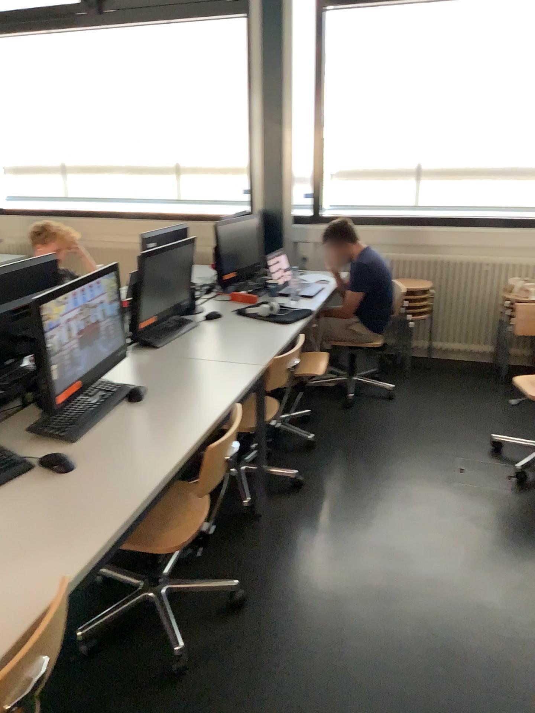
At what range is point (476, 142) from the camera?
4.42m

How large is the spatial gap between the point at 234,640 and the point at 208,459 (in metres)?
1.00

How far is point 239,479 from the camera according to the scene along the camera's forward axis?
2871 mm

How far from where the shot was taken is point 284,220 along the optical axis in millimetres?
4566

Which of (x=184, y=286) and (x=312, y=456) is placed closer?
(x=184, y=286)

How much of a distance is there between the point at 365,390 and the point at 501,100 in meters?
2.32

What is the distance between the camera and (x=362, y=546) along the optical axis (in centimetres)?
252

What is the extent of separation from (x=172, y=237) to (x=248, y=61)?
211cm

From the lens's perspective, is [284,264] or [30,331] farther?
[284,264]

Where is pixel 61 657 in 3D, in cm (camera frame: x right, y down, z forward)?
(-67, 101, 193)

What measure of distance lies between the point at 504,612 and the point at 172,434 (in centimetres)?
137

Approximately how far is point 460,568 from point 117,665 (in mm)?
1345

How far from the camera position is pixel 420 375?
14.7ft

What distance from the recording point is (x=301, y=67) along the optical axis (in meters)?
4.36

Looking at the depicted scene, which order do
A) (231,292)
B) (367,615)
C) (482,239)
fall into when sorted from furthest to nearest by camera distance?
(482,239)
(231,292)
(367,615)

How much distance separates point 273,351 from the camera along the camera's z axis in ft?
8.89

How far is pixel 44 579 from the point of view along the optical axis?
4.12 feet

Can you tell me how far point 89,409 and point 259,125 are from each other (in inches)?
117

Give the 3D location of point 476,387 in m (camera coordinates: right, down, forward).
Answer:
(1.50, 0.28, 4.25)

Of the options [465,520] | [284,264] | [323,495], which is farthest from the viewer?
[284,264]

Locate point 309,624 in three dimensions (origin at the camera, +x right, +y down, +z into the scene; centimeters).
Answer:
(15, 97, 209)

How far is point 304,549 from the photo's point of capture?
2.50 metres

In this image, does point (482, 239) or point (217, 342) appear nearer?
point (217, 342)
